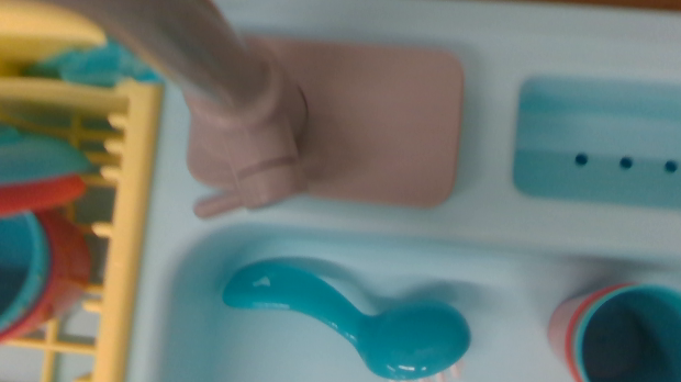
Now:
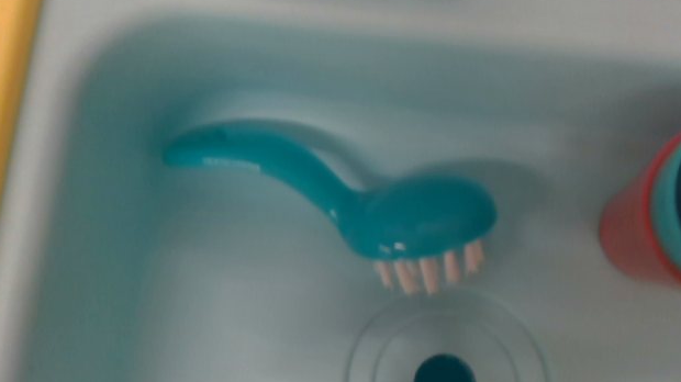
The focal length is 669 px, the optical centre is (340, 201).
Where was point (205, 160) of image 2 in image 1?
[255, 303]
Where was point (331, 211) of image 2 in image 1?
[351, 336]
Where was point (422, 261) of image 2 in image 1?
[420, 380]
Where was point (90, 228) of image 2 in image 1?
[181, 368]
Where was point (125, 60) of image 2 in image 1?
[202, 250]
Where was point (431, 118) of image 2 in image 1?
[419, 254]
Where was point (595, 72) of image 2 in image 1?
[532, 249]
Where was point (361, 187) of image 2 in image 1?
[371, 310]
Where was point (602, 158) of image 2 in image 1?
[548, 279]
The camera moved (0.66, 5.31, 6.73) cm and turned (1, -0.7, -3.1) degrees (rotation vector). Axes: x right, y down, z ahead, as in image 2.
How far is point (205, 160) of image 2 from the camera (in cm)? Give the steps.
Match in image 1: (255, 303)
Lens distortion: small
Without the rotation = (255, 303) rotated by (-1, 0.7, 3.1) degrees = (257, 310)
Disparity in y = 310 - 160 = 150 px
Pixels from centre = 310 - 201 = 109 px
Depth = (focal length × move down - pixels from centre × move ahead) / disparity = (669 × 5.31 - 109 × 6.73) / 150 = (3552.39 - 733.57) / 150 = 2818.82 / 150 = 18.8 cm
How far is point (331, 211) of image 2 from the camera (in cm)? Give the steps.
Match in image 1: (351, 336)
Lens distortion: small
Without the rotation = (351, 336) rotated by (-1, 0.7, 3.1) degrees = (352, 349)
Disparity in y = 349 - 211 = 138 px
Pixels from centre = 349 - 201 = 148 px
Depth = (focal length × move down - pixels from centre × move ahead) / disparity = (669 × 5.31 - 148 × 6.73) / 138 = (3552.39 - 996.04) / 138 = 2556.35 / 138 = 18.5 cm
